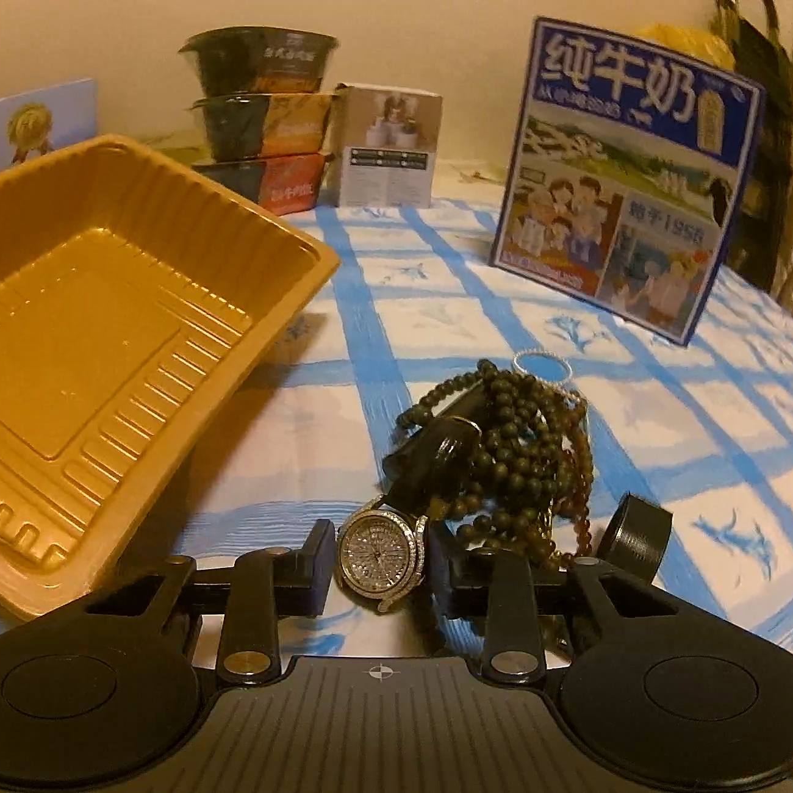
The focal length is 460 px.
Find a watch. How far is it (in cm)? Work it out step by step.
Pixel: (380, 559)
Edge pixels: (378, 601), (381, 507)
Size in the image = sqrt((381 - 378)^2 + (601 - 507)^2) = 94 px
Physical size ≈ 3.4 cm
Distance = focal length * physical size / size in the image = 460 * 3.4 / 94 = 16.6 cm
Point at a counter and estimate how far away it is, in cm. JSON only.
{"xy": [687, 427], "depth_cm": 26.5}
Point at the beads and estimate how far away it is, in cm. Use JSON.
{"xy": [510, 452], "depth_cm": 19.2}
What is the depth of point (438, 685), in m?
0.052
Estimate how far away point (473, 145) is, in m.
1.076
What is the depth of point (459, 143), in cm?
106.8
